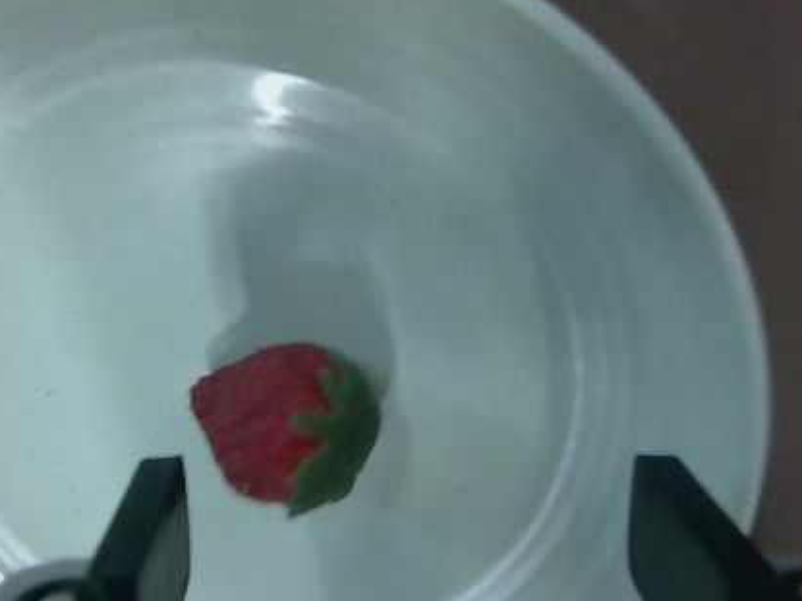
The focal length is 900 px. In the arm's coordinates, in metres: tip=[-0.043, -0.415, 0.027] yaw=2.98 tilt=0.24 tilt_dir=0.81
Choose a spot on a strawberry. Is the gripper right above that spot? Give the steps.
Strawberry: at (286, 416)
Where the gripper would land: (422, 419)
Gap right in the image ≈ -0.025 m
Gap up in the image ≈ 0.007 m
Image right, in the arm's axes = (cos(yaw), sin(yaw)) = (cos(2.98), sin(2.98)) = (-0.987, 0.161)
Image up, in the arm's axes = (-sin(yaw), cos(yaw)) = (-0.161, -0.987)
Move = gap right · image right + gap up · image up = -0.025 · (-0.987, 0.161) + 0.007 · (-0.161, -0.987) = (0.024, -0.011) m
Target = tip + move = (-0.043, -0.415) + (0.024, -0.011) = (-0.019, -0.426) m
Length of the move = √(0.024² + (-0.011)²) = 0.026 m
Lined up (within 0.02 m)? 0.026 ≥ 0.02, so no
